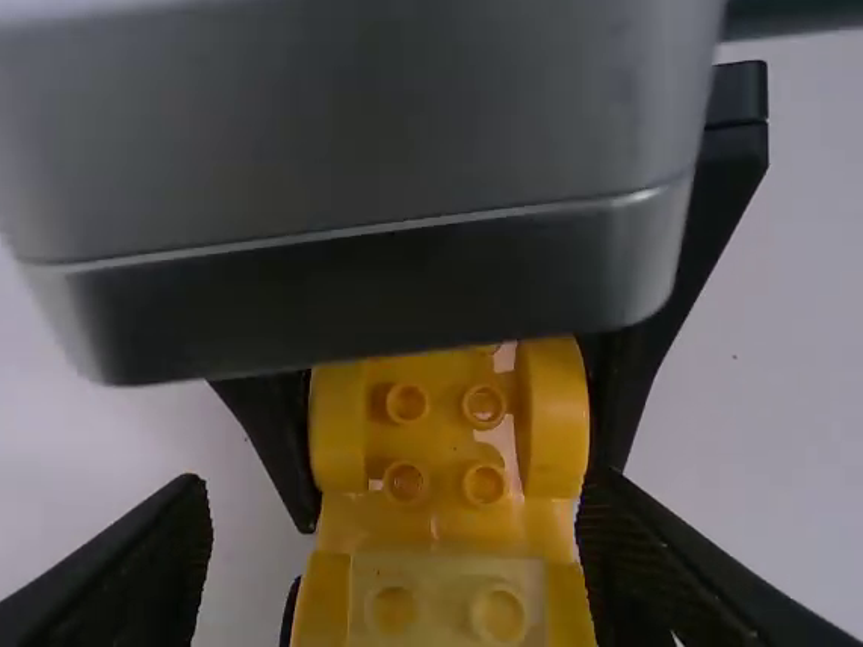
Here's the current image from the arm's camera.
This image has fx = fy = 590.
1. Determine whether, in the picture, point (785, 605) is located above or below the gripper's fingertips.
below
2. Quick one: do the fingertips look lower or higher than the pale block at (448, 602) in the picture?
higher
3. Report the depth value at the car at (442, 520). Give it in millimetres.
113 millimeters
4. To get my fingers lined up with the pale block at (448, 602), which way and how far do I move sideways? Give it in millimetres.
right by 9 millimeters
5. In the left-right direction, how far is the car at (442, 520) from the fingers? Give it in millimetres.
right by 9 millimeters
